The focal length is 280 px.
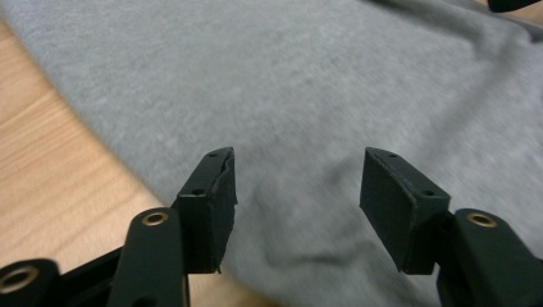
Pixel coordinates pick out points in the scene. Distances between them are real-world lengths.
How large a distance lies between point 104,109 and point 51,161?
39mm

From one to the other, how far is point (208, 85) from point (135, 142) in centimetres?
4.2

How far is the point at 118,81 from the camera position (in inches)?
5.41

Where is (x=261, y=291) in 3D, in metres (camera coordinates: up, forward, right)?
(-0.043, 0.086, -0.003)

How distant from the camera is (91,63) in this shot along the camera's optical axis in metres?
0.145

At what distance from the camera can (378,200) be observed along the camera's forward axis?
82 mm

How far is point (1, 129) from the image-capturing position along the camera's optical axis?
0.470 ft

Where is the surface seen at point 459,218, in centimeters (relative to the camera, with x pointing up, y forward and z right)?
(-1.5, 6.5, 4.4)

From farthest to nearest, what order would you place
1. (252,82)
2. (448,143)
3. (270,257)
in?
(252,82) > (448,143) > (270,257)

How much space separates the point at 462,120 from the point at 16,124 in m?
0.217

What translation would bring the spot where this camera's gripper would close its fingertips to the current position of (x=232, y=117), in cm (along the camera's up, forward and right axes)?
(2.3, 0.6, -2.6)

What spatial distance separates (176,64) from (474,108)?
5.62 inches

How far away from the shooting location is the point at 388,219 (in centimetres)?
7.7

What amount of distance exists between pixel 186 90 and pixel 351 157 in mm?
82

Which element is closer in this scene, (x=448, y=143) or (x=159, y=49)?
(x=448, y=143)

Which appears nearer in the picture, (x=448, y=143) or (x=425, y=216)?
(x=425, y=216)

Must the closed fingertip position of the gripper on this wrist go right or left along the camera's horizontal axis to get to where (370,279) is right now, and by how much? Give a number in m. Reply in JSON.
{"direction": "right", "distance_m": 0.021}

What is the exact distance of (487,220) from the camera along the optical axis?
0.211 feet

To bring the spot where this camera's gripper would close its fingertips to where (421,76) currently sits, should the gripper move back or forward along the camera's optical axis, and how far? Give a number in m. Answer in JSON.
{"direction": "forward", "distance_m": 0.023}

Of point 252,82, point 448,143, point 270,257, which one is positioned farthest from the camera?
point 252,82

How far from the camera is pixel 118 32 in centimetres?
15.9

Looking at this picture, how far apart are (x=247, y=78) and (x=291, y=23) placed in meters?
0.055

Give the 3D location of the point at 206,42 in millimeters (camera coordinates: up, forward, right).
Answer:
(61, 153, -36)

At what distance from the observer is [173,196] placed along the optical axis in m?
0.100

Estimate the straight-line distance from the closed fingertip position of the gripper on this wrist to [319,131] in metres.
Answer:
0.019

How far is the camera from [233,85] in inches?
5.19
